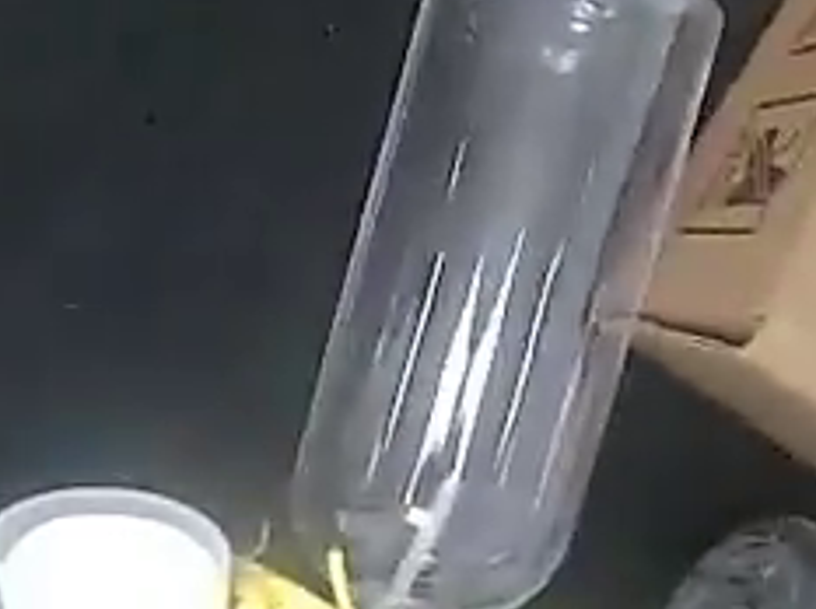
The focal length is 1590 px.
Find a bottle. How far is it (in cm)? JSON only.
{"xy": [551, 78], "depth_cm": 22.7}
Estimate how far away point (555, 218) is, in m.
0.224
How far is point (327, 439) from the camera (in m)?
0.250
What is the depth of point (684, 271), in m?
0.243
